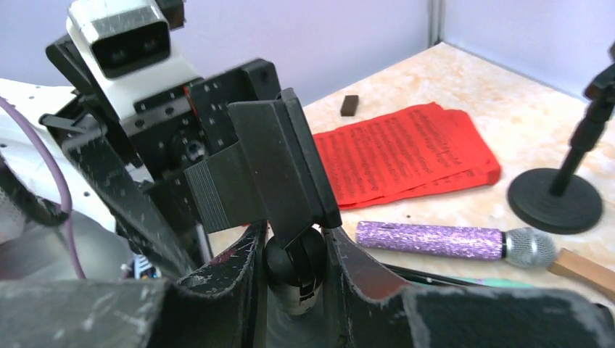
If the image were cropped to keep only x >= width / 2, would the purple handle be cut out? no
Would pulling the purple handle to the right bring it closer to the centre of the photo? no
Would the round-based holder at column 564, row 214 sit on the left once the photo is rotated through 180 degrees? yes
